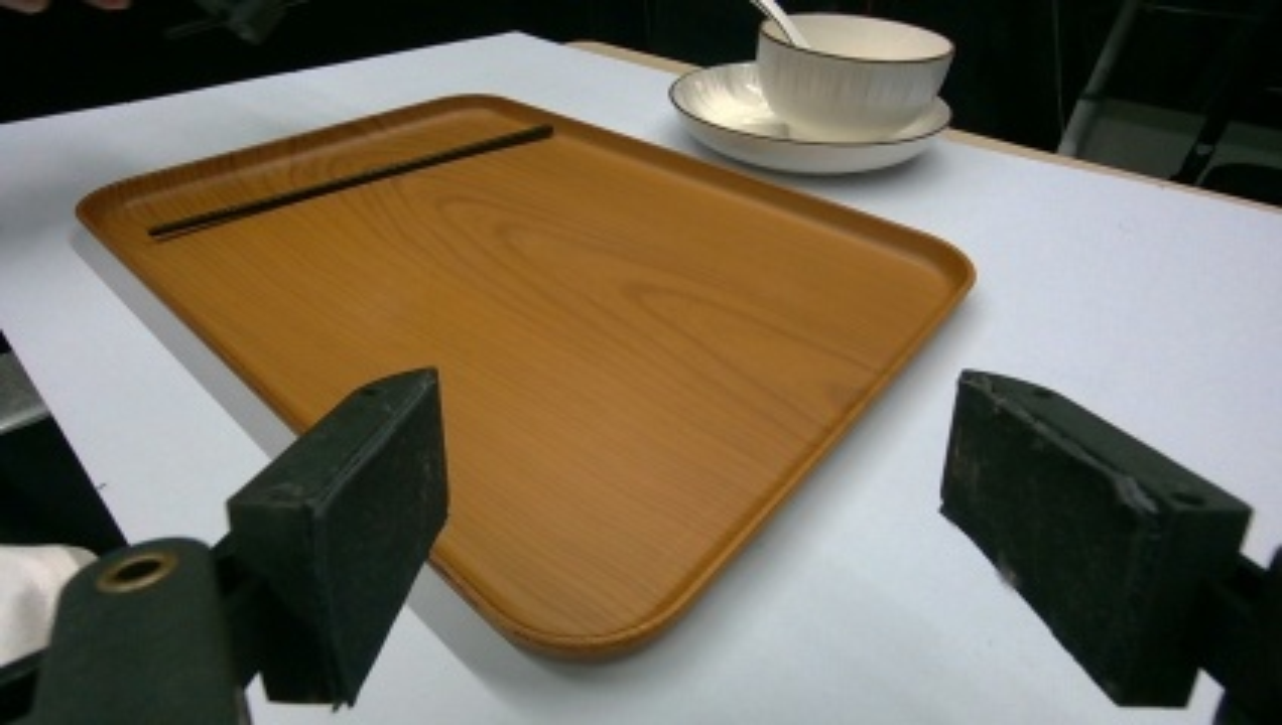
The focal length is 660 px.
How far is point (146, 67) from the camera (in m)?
0.68
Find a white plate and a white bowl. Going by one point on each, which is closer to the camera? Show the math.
White plate: at (733, 95), depth ≈ 46.3 cm
White bowl: at (848, 86), depth ≈ 36.8 cm
Comparison: 36.8 < 46.3
Closer: white bowl
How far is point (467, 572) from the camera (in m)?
0.18
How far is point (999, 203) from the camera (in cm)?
38.5
